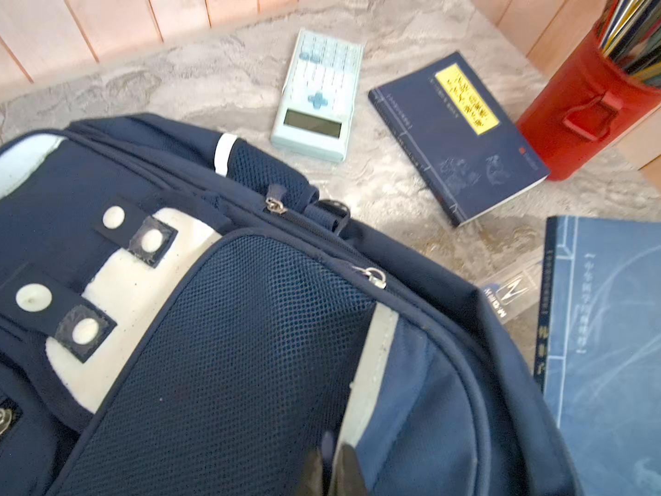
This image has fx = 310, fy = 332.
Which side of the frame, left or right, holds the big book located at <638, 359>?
Right
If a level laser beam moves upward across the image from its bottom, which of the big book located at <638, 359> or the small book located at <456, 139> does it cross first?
The big book
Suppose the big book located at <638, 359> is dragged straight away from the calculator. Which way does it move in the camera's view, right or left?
Right
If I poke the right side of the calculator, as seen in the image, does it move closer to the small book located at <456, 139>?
No
